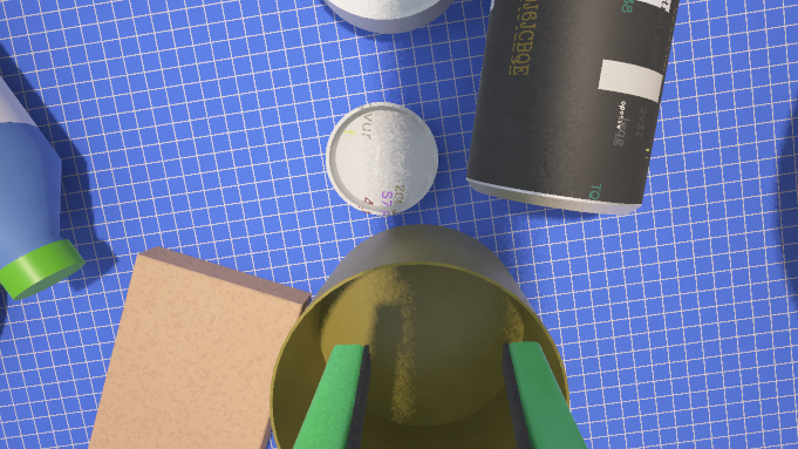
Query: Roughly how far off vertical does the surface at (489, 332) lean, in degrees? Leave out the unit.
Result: 90
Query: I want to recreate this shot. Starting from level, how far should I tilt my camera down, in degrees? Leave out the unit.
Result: 79
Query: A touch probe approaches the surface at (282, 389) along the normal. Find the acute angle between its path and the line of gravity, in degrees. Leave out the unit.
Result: 90
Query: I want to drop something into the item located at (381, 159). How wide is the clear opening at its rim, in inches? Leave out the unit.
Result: 2.1
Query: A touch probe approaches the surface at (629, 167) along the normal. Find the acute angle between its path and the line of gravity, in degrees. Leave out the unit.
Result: 31
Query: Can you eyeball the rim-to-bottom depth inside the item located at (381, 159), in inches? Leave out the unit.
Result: 0.4
